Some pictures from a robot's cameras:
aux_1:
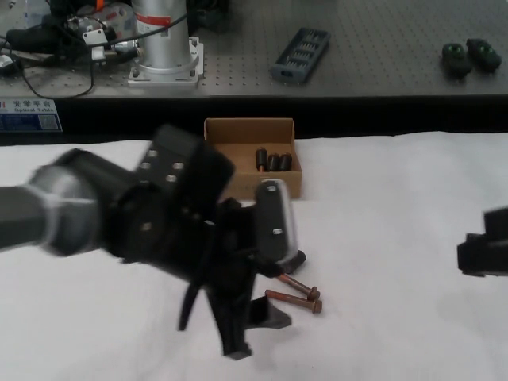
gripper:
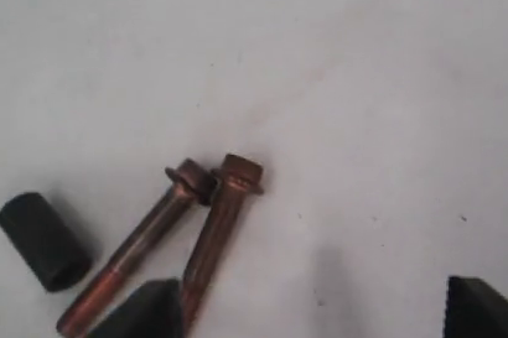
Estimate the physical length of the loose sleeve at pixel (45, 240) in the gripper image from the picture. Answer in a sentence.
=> The estimate for the length of the loose sleeve at pixel (45, 240) in the gripper image is 0.04 m.
